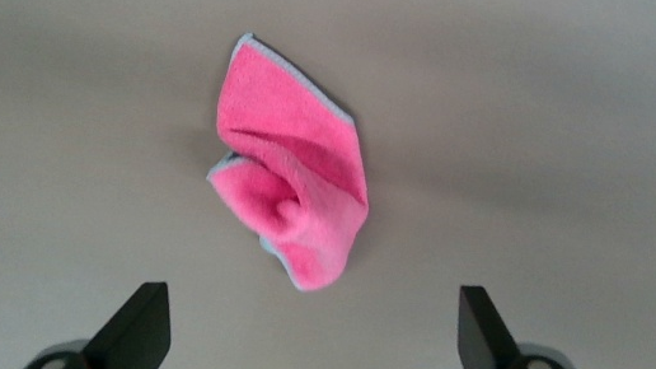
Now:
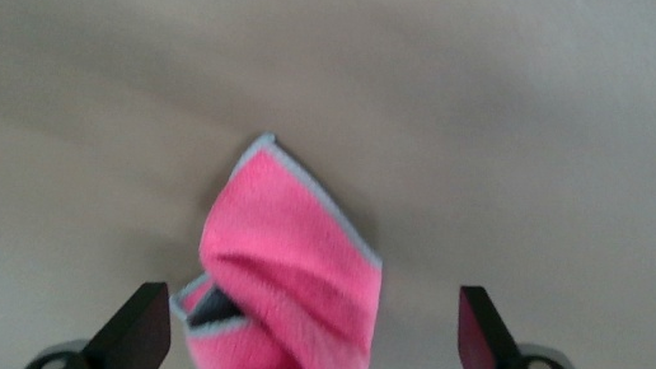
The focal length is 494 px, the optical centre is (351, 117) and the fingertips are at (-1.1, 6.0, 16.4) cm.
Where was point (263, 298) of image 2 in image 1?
[261, 147]
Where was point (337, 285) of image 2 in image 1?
[324, 145]
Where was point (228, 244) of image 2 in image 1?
[236, 121]
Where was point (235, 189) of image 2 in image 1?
[232, 76]
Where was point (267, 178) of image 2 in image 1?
[252, 64]
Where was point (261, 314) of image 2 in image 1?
[260, 157]
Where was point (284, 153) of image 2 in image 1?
[260, 44]
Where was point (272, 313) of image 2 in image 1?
[267, 155]
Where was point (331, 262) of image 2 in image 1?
[315, 126]
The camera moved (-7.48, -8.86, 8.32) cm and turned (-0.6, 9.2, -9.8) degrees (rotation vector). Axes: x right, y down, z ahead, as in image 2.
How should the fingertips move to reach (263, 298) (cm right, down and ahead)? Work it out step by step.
Match in image 1: (261, 147)
Lens distortion: small
Without the rotation = (261, 147) rotated by (0.6, -9.2, 9.8) degrees = (173, 120)
Shift in y = 120 - 298 = -178 px
Pixels from centre = 120 - 117 = 3 px
Depth = (focal length * move down - pixels from centre * move ahead) / shift = (494 * (-8.86) - 3 * 8.32) / (-178) = (-4376.84 - 24.96) / (-178) = -4401.8 / (-178) = 24.7 cm
Right of the camera = (x - centre x) * depth / focal length = (263 - 351) * 24.7 / 494 = -4.4 cm
Down from the camera = (y - centre y) * depth / focal length = (298 - 117) * 24.7 / 494 = 9.0 cm
From the fingertips = (right, down, depth) - fingertips = (-4.4, 9.0, 24.7) - (-1.1, 6.0, 16.4) = (-3.3, 3.0, 8.3) cm
Between the fingers? no
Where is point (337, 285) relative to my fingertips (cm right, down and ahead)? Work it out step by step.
Match in image 1: (324, 145)
Lens distortion: small
Without the rotation = (324, 145) rotated by (0.6, -9.2, 9.8) degrees = (239, 128)
Shift in y = 128 - 285 = -157 px
Pixels from centre = 128 - 117 = 11 px
Depth = (focal length * move down - pixels from centre * move ahead) / shift = (494 * (-8.86) - 11 * 8.32) / (-157) = (-4376.84 - 91.52) / (-157) = -4468.36 / (-157) = 28.5 cm
Right of the camera = (x - centre x) * depth / focal length = (337 - 351) * 28.5 / 494 = -0.8 cm
Down from the camera = (y - centre y) * depth / focal length = (285 - 117) * 28.5 / 494 = 9.7 cm
From the fingertips = (right, down, depth) - fingertips = (-0.8, 9.7, 28.5) - (-1.1, 6.0, 16.4) = (0.3, 3.7, 12.1) cm
Between the fingers? no
